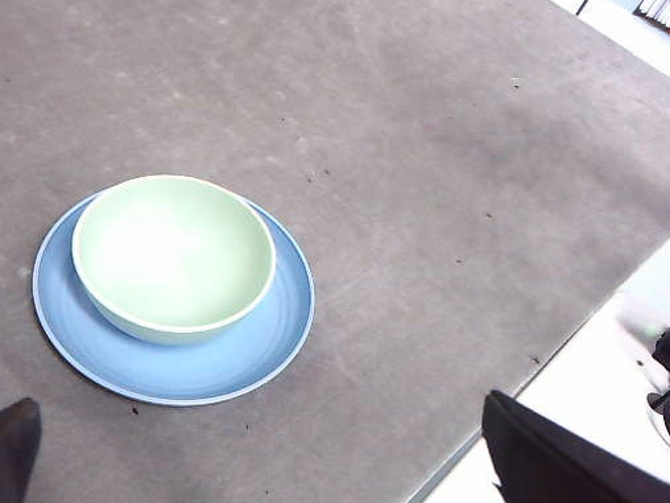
Checking the bowl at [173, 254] against the blue plate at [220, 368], the one nearer my gripper is the blue plate.
